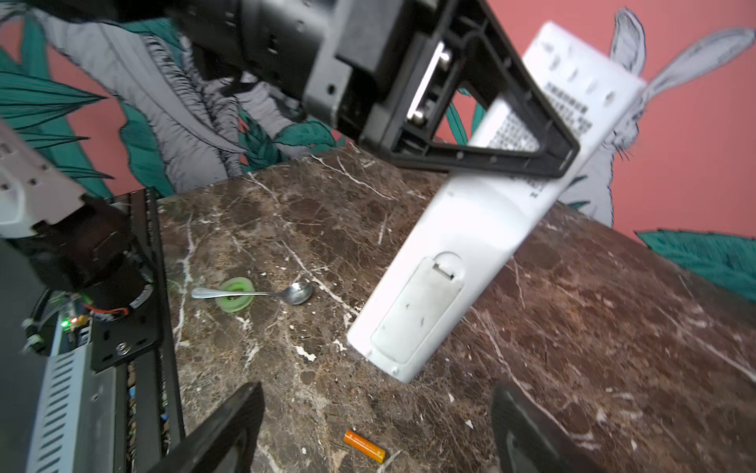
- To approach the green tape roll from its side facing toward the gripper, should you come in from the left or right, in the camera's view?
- Right.
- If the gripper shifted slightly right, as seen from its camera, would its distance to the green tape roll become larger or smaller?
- Larger.
